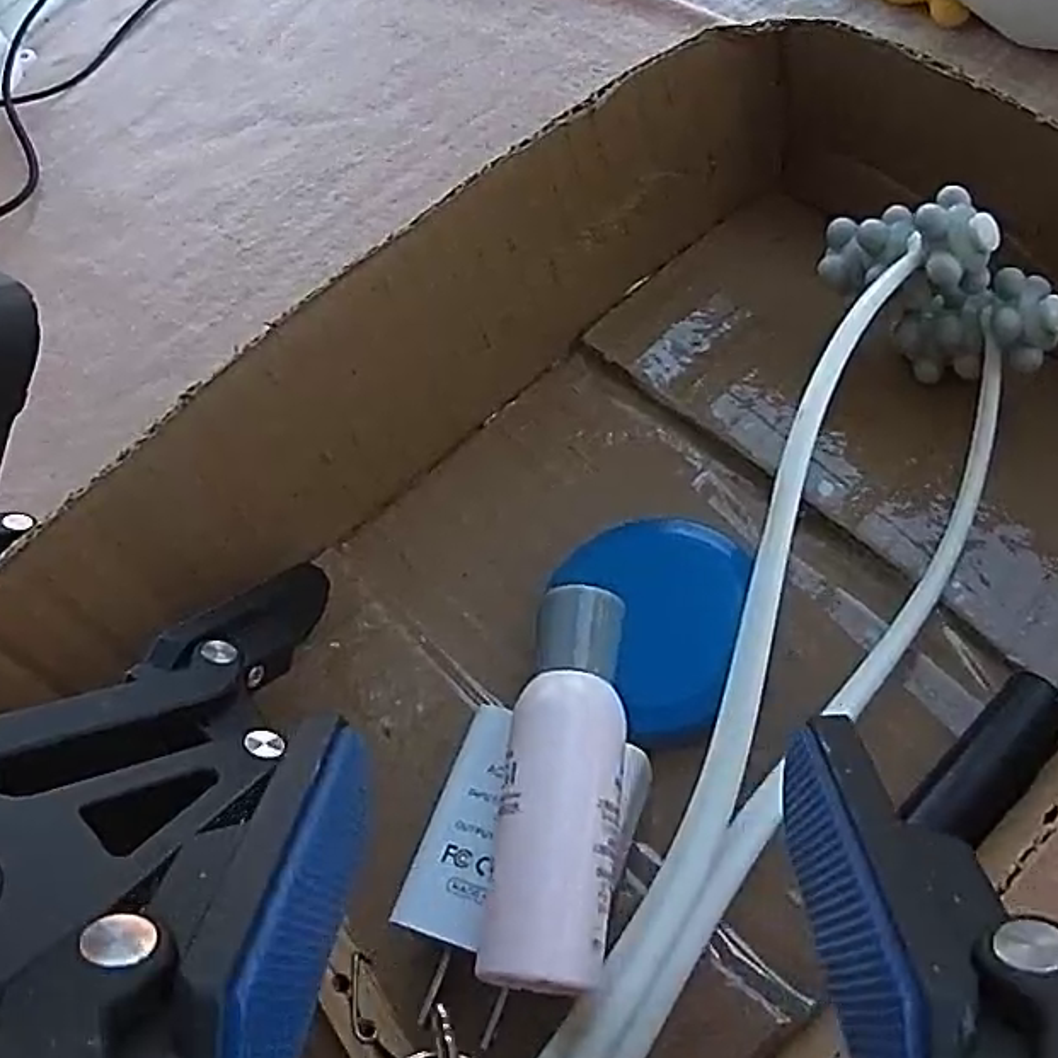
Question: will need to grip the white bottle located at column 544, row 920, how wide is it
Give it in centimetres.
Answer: 1.9 centimetres

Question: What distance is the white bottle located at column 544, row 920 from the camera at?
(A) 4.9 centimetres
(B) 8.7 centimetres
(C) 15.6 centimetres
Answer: C

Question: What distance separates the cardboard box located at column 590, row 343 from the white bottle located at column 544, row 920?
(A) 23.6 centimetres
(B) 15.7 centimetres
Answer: B

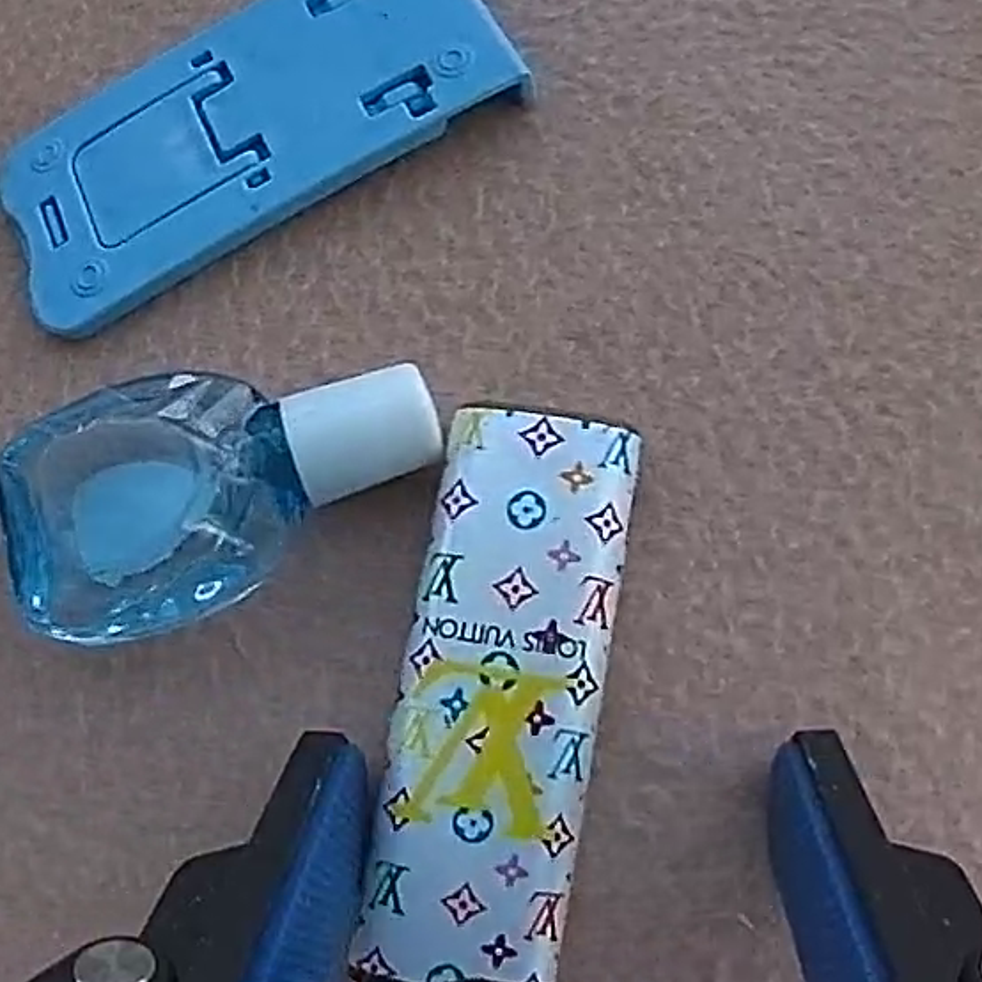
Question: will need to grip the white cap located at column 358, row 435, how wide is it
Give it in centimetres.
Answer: 1.8 centimetres

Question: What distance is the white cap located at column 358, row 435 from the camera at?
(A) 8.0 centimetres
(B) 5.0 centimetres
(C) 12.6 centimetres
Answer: C

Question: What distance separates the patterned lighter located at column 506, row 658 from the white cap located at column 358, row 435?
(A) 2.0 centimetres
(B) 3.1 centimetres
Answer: B

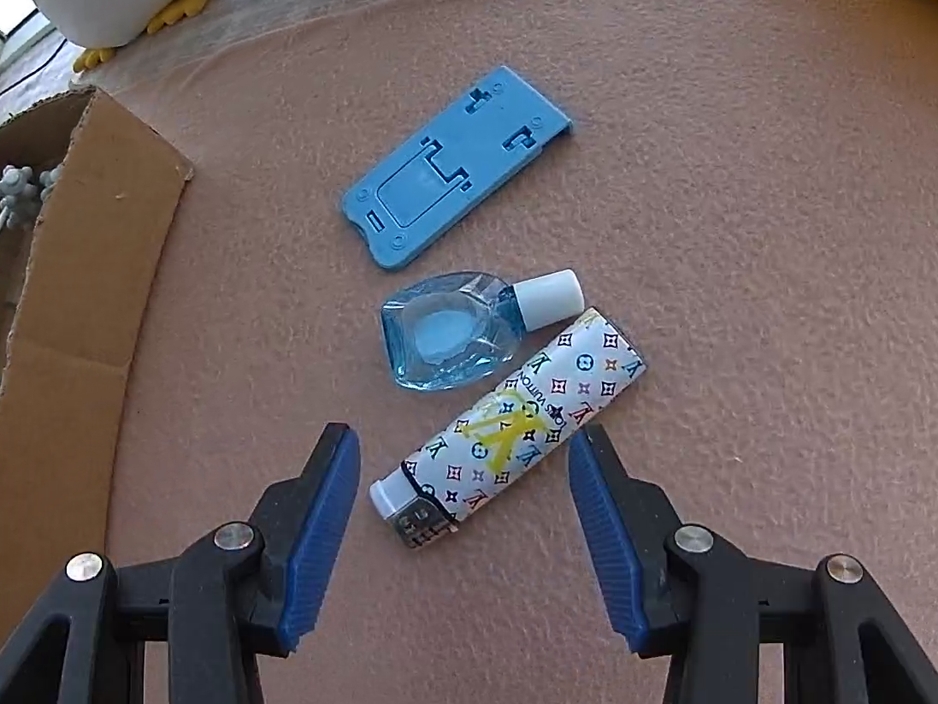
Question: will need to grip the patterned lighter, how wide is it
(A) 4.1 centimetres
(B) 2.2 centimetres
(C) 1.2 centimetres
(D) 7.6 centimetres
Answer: B

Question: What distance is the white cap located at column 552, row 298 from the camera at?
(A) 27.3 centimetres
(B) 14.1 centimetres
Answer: B

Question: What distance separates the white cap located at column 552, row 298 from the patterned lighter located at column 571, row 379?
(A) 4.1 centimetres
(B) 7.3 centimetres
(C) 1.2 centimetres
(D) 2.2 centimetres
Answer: D

